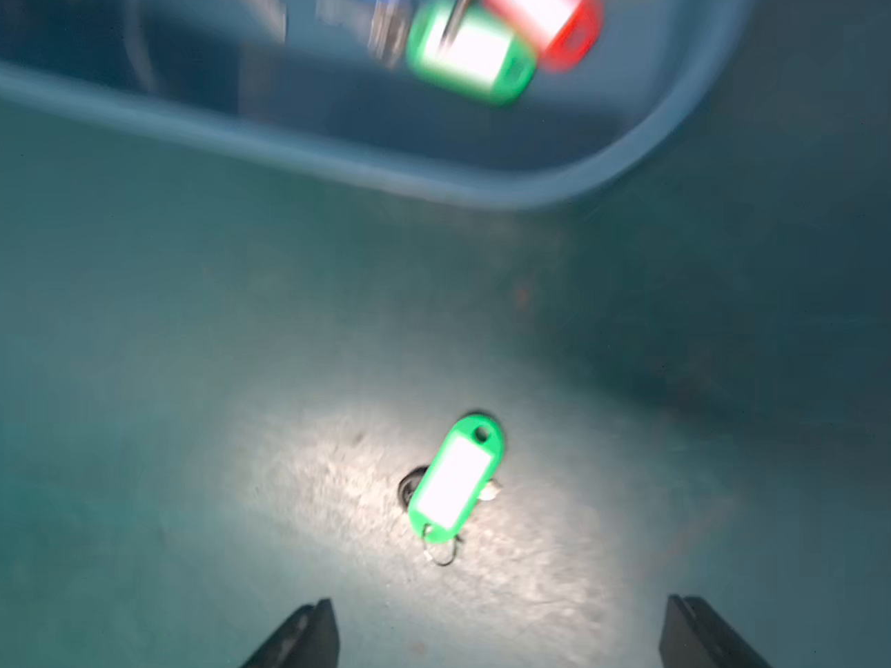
(1) Measuring in pixels up from the bottom edge of the photo, is the green-tagged key @ (483, 62) at a greater height than the green tag @ (459, 473)?
Solution: Yes.
(2) If a banner gradually covered the image from the top down, which of the green-tagged key @ (483, 62) or the green tag @ (459, 473) would be hidden first?
Solution: The green-tagged key.
